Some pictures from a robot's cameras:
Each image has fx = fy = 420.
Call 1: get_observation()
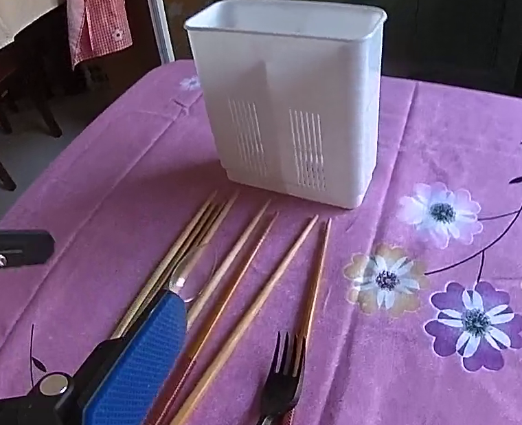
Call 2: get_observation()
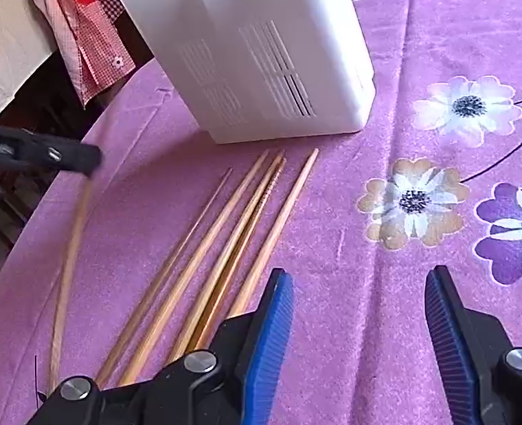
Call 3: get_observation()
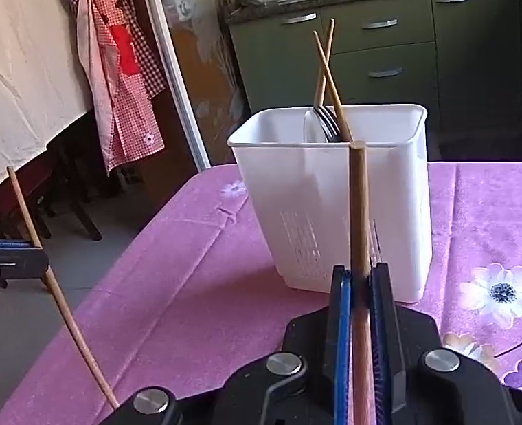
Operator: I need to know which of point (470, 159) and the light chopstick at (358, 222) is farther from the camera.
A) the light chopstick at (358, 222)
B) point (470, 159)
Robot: B
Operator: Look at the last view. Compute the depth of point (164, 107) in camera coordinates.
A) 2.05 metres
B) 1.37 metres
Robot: B
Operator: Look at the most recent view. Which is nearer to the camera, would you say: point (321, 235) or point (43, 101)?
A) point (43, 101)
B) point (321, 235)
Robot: B
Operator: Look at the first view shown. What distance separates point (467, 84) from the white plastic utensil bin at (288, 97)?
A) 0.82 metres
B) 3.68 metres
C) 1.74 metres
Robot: C
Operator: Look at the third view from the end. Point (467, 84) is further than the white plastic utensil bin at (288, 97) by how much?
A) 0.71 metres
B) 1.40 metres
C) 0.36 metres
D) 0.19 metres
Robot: B
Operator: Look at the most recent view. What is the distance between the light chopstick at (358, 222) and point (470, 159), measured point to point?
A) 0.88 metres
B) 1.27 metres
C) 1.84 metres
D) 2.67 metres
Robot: C
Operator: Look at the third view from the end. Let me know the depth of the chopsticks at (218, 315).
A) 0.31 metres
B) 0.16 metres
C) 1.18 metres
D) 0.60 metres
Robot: A
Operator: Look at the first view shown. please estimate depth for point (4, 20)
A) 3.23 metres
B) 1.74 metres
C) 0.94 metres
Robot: C
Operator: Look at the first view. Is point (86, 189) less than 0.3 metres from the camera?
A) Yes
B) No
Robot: B
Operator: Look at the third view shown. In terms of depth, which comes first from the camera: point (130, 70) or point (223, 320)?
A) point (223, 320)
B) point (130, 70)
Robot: A
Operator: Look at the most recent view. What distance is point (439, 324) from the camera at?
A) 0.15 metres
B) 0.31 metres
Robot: B
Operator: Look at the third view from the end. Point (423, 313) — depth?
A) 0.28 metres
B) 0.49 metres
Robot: A
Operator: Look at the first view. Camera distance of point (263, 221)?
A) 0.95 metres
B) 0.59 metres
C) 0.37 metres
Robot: C
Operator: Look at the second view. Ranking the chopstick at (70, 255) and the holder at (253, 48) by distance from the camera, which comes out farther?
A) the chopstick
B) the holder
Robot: A
